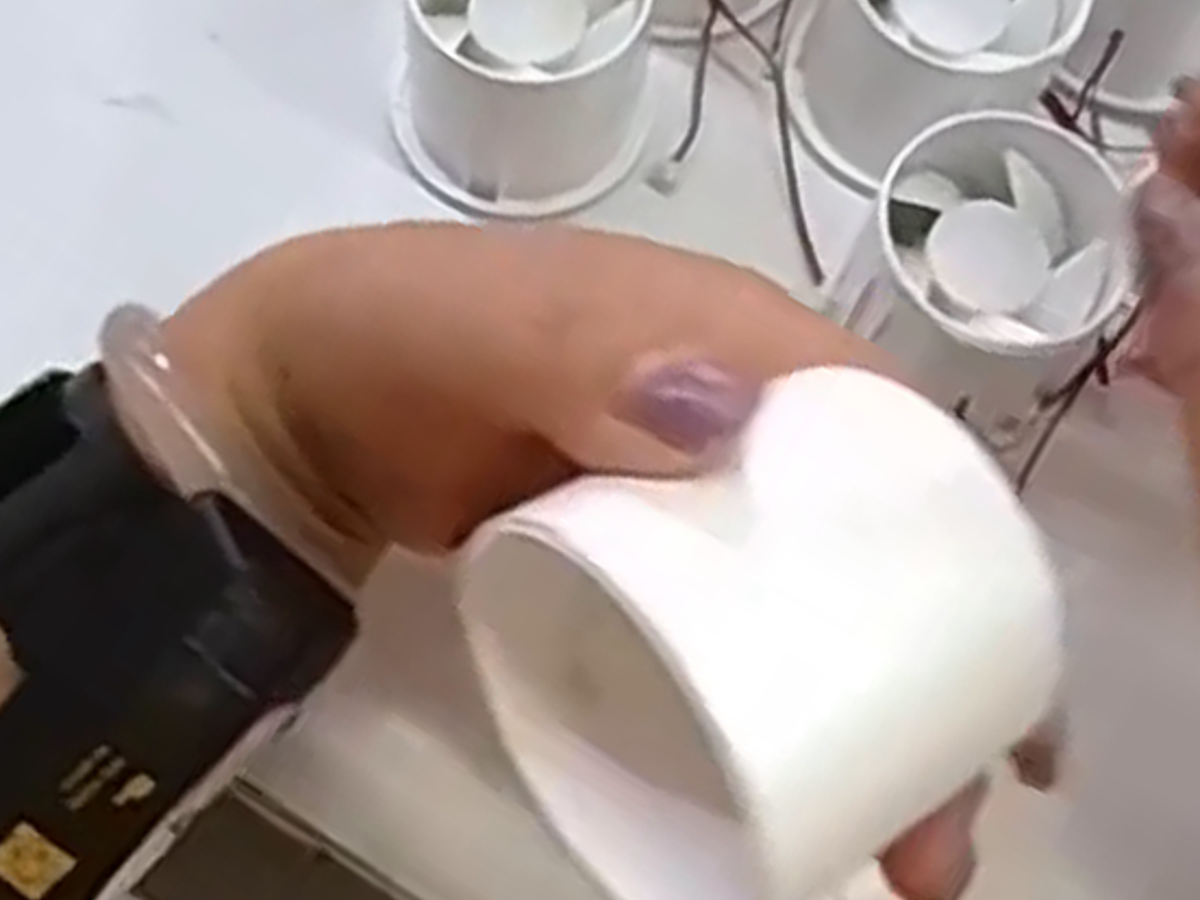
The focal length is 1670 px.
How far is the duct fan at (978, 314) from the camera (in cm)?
34.5
